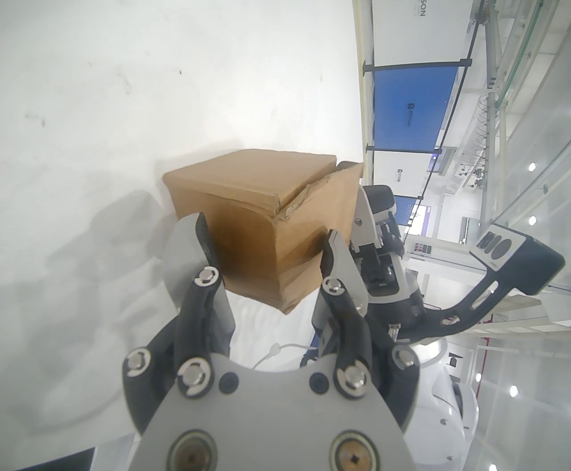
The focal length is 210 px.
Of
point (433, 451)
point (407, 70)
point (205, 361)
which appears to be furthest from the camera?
point (407, 70)

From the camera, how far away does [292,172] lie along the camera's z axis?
0.385 ft

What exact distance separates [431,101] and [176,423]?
3806 mm

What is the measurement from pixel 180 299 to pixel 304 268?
0.223ft

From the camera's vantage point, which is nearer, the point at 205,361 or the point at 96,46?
the point at 205,361

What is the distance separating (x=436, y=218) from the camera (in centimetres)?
567.3

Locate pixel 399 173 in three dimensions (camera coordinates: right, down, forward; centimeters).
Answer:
(242.3, -122.4, 417.5)

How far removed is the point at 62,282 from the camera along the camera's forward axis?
95mm

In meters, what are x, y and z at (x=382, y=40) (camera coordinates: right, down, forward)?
(1.220, -2.269, 2.332)

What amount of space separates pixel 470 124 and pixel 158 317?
6.745m

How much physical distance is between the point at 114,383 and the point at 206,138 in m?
0.173

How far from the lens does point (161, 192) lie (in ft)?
0.426

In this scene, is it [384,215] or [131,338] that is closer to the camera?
[131,338]

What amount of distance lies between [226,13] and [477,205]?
23.821 ft

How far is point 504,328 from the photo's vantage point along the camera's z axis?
485.0 centimetres

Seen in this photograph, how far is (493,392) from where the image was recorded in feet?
14.552

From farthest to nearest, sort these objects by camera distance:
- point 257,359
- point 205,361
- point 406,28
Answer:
point 406,28 > point 257,359 > point 205,361

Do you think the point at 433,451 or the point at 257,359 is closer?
the point at 433,451

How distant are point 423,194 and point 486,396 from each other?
16.797ft

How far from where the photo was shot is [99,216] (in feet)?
0.340

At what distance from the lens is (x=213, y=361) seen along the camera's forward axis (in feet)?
0.211

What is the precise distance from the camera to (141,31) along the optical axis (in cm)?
9.8

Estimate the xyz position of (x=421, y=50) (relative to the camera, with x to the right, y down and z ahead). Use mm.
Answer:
(1622, -2082, 2223)
